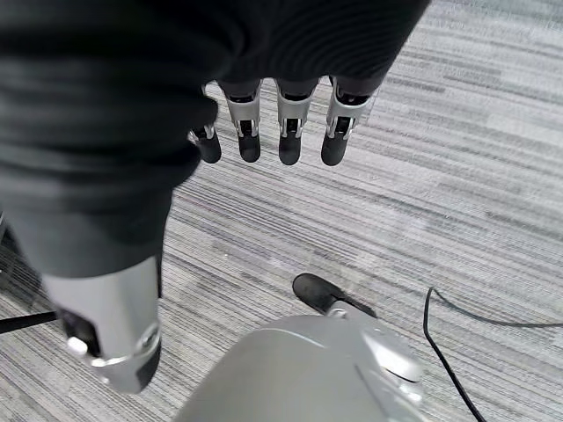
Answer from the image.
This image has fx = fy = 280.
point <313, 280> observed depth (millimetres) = 591
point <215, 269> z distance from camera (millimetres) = 656
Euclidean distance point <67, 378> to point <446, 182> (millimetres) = 1041
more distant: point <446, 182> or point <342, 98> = point <446, 182>
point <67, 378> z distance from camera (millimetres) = 743
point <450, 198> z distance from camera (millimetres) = 556
